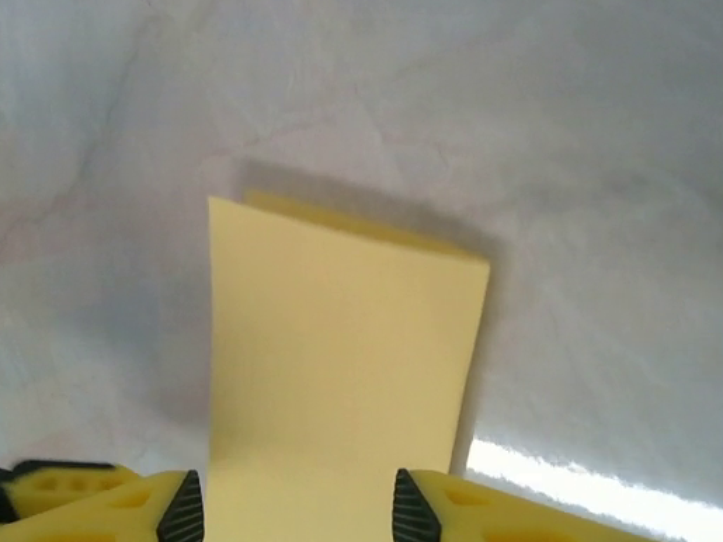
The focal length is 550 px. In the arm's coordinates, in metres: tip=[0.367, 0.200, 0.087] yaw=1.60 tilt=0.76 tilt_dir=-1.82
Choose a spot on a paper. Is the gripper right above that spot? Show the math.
Paper: pixel (346, 329)
Where the gripper would land: (490, 361)
Error right in the picture ≈ -0.047 m
Error up in the picture ≈ -0.001 m
Picture right, in the arm's axes = (cos(yaw), sin(yaw)) = (cos(1.60), sin(1.60)) = (-0.029, 1.000)
Picture up, in the arm's axes = (-sin(yaw), cos(yaw)) = (-1.000, -0.029)
Move = error right × picture right + error up × picture up = -0.047 × (-0.029, 1.000) + (-0.001) × (-1.000, -0.029) = (0.002, -0.047) m
New position = tip + move = (0.367, 0.200) + (0.002, -0.047) = (0.369, 0.153) m
Distance to move = √(0.002² + (-0.047)²) = 0.047 m
Lined up (within 0.02 m)? 0.047 ≥ 0.02, so no
